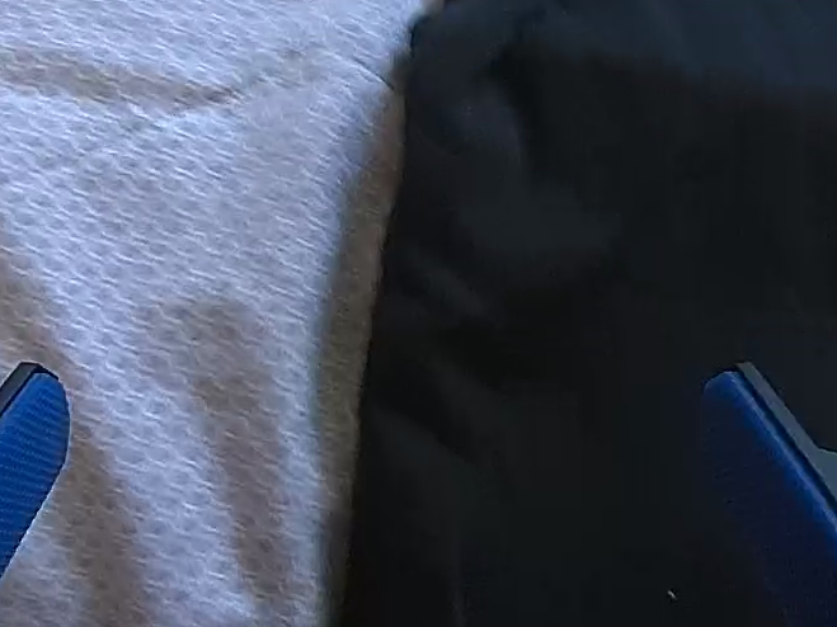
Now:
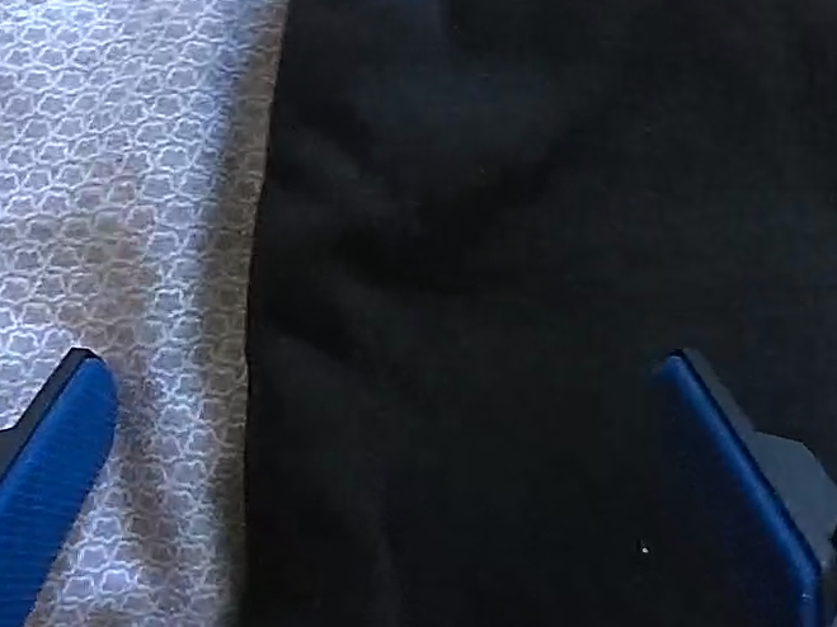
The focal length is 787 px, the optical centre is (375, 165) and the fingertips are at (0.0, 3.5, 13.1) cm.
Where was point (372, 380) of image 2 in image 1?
[461, 450]
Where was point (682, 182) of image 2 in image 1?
[720, 288]
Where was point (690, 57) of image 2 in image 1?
[729, 183]
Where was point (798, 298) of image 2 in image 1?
[816, 382]
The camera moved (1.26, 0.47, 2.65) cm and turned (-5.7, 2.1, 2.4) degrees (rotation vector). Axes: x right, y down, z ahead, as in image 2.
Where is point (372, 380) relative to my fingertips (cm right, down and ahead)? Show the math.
In image 1: (461, 450)
Lens distortion: small
Without the rotation = (461, 450) rotated by (5.7, -2.1, -2.4) degrees = (440, 360)
Shift in x = 440 - 372 = 68 px
Pixels from centre = 440 - 375 = 65 px
Depth = (focal length * move right - pixels from centre * move ahead) / shift = (787 * 1.26 - 65 * 2.65) / 68 = (991.62 - 172.25) / 68 = 819.37 / 68 = 12.0 cm
Right of the camera = (x - centre x) * depth / focal length = (372 - 375) * 12.0 / 787 = 0.0 cm
Down from the camera = (y - centre y) * depth / focal length = (380 - 165) * 12.0 / 787 = 3.3 cm
Offset = (right, down, depth) - fingertips = (0.0, 3.3, 12.0) - (0.0, 3.5, 13.1) = (0.0, -0.2, -1.1) cm
Would the fingertips close on that exact spot? yes
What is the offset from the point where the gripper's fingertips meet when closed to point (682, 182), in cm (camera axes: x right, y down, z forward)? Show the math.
In image 1: (720, 288)
Lens distortion: too large to triangulate
Depth: about 13.9 cm
Right of the camera: about 5.7 cm
Down from the camera: about 0.3 cm
Offset = (right, down, depth) - fingertips = (5.7, 0.3, 13.9) - (0.0, 3.5, 13.1) = (5.7, -3.2, 0.8) cm
Would the fingertips close on that exact spot? no
